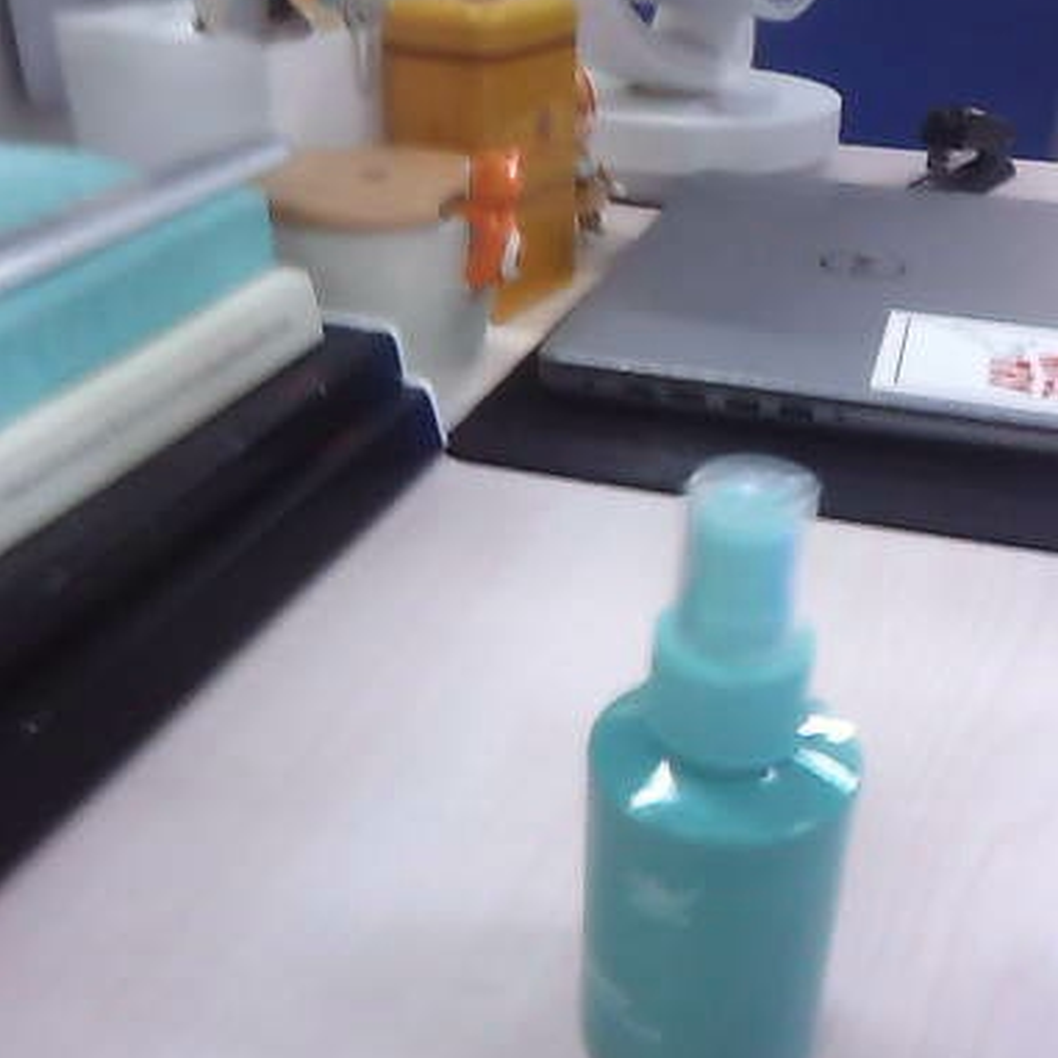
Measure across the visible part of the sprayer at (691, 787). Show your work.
True size ≈ 4.4 cm
Endpoints: (589, 785), (858, 791)
Apparent size = √((858 - 589)² + (791 - 785)²) = 269 px
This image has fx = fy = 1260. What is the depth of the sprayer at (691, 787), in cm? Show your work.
Distance from the camera = focal length × true size / apparent size = 1260 × 4.4 / 269 = 20.6 cm
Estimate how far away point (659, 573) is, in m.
0.40
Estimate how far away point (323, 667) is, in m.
0.35
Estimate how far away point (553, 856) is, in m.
0.29
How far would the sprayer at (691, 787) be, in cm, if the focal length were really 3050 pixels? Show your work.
Distance from the camera = focal length × true size / apparent size = 3050 × 4.4 / 269 = 49.9 cm
